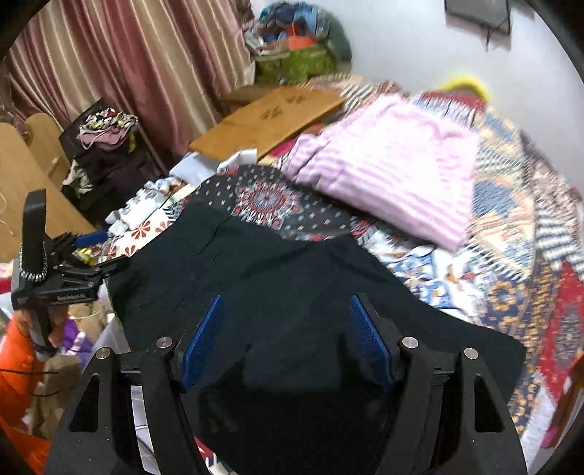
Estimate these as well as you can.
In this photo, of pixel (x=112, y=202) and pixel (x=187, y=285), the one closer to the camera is pixel (x=187, y=285).
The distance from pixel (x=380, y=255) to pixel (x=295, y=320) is 14 centimeters.
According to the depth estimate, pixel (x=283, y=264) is 24 centimeters from the camera.
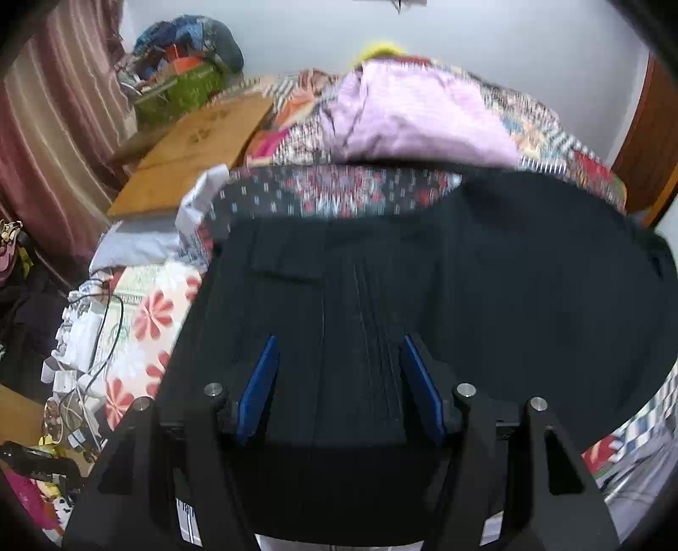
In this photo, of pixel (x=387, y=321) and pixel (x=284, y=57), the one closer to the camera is pixel (x=387, y=321).
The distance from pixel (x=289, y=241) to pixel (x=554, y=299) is 19 centimeters.
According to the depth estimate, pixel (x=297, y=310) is 15 centimeters from the camera.
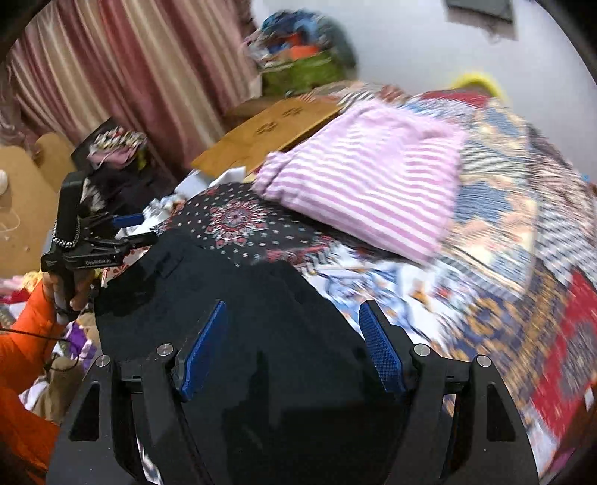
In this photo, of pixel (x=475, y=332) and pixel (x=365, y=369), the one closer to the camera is pixel (x=365, y=369).
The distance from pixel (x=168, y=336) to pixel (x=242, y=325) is 11 centimeters.
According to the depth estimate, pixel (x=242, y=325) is 19 centimeters from the camera.
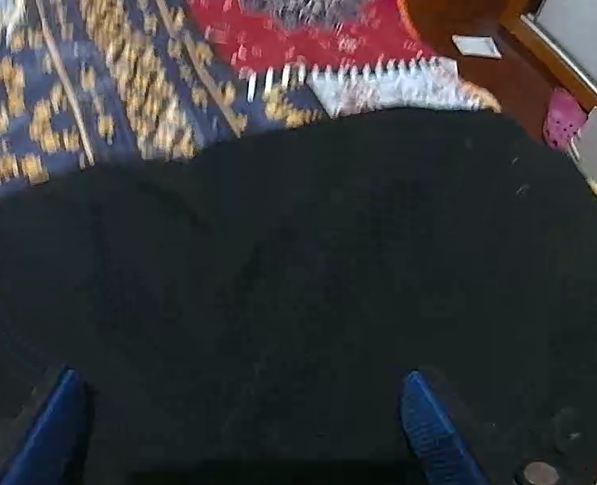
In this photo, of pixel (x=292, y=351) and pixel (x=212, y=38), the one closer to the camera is pixel (x=292, y=351).
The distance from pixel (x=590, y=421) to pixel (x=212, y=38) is 26 centimeters.
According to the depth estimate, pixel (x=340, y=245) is 15 centimeters from the camera.
